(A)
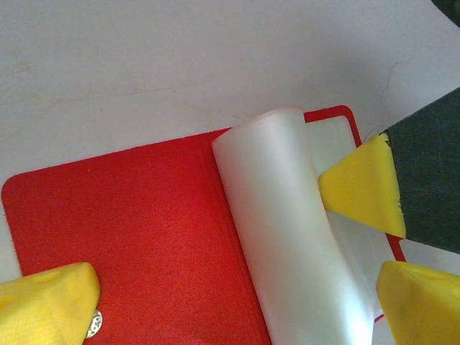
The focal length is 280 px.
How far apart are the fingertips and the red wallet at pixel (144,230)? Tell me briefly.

Estimated at 3.8 centimeters.

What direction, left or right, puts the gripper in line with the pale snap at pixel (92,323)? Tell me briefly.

Looks like left.

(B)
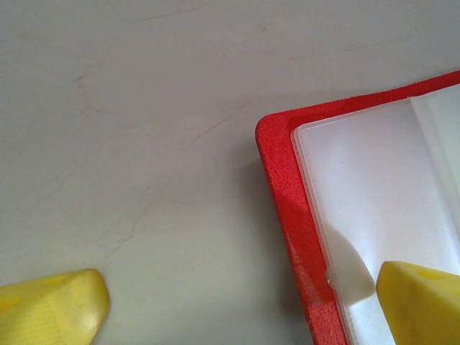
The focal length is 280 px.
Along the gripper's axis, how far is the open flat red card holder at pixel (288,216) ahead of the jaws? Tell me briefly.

0.6 centimeters more.

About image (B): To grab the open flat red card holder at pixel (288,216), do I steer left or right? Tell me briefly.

Right, judging by the image.

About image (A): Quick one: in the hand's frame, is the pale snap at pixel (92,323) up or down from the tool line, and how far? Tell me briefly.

Roughly 1.4 centimeters down.

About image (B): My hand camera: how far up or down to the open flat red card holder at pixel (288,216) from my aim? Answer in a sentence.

That's 2.0 centimeters up, gripper frame.

